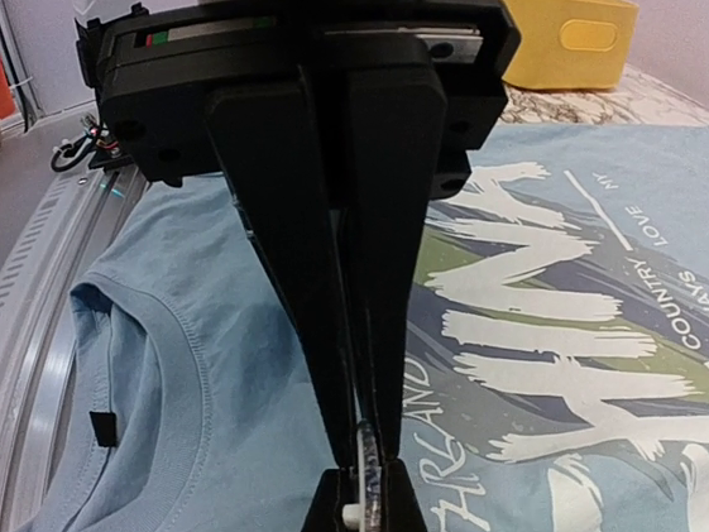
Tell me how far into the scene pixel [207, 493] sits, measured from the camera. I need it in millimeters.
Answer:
142
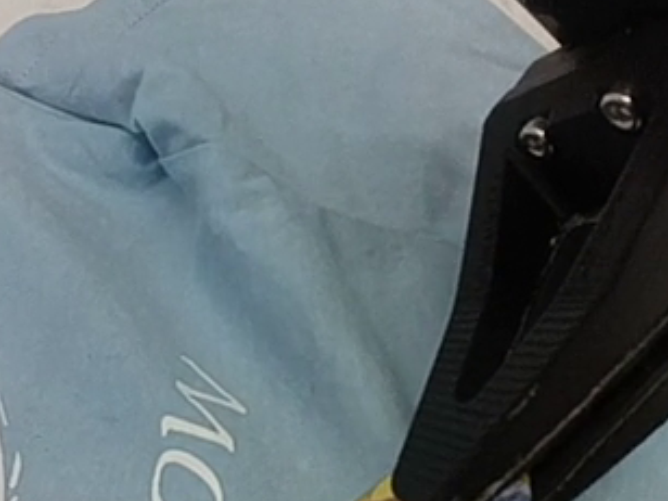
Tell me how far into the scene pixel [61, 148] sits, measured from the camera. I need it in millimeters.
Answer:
204
